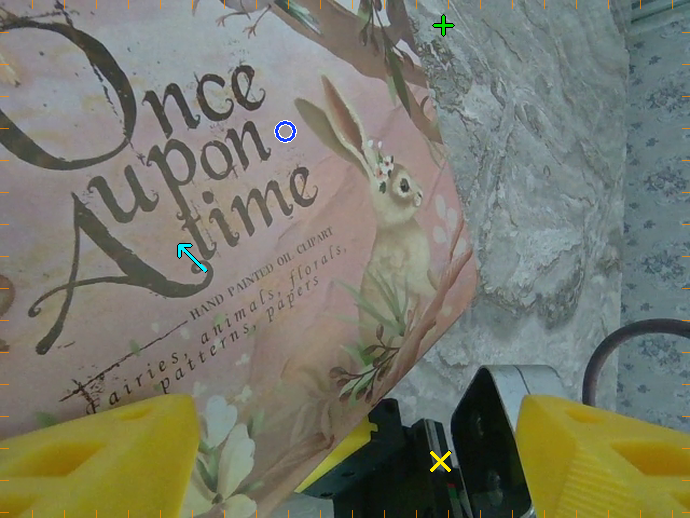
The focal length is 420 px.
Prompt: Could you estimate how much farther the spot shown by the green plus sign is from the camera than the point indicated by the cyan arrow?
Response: roughly 197 mm

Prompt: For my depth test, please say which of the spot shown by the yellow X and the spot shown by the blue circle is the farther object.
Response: the spot shown by the yellow X

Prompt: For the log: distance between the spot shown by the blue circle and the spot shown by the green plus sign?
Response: roughly 236 mm

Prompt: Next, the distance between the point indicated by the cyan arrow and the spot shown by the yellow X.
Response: roughly 132 mm

